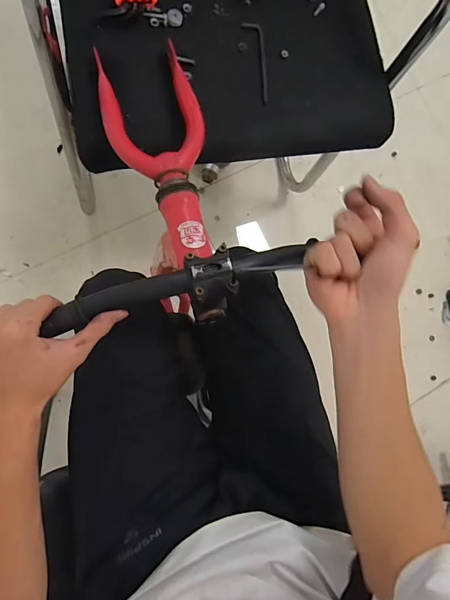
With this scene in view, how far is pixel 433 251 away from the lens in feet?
3.739

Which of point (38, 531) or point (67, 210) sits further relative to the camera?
point (67, 210)

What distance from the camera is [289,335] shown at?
0.493 m

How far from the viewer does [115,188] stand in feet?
2.952

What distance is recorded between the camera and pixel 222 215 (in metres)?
0.985

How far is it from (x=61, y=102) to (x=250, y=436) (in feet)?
1.629

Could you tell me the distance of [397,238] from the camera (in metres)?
0.298

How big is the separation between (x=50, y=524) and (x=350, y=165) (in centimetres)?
110.6

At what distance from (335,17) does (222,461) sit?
25.71 inches

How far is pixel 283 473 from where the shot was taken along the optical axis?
1.437 ft

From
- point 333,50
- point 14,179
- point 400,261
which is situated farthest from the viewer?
point 14,179

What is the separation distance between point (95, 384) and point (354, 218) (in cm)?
33.6

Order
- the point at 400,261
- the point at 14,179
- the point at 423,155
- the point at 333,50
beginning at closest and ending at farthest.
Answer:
1. the point at 400,261
2. the point at 333,50
3. the point at 14,179
4. the point at 423,155

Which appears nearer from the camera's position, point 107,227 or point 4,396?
point 4,396

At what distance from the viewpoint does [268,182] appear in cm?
102.2

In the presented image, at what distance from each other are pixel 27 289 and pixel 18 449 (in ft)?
2.055

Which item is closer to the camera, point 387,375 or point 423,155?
point 387,375

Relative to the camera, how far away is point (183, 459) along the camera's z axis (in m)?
0.447

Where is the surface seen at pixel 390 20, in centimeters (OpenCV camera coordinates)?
(49.8, -84.8, 114.7)

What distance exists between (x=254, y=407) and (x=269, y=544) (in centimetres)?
14.1

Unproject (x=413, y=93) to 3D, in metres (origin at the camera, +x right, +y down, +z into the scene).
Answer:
(0.577, -0.636, 1.175)

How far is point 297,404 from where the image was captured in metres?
0.463

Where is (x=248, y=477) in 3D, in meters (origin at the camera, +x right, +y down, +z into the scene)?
(0.026, 0.207, 0.439)
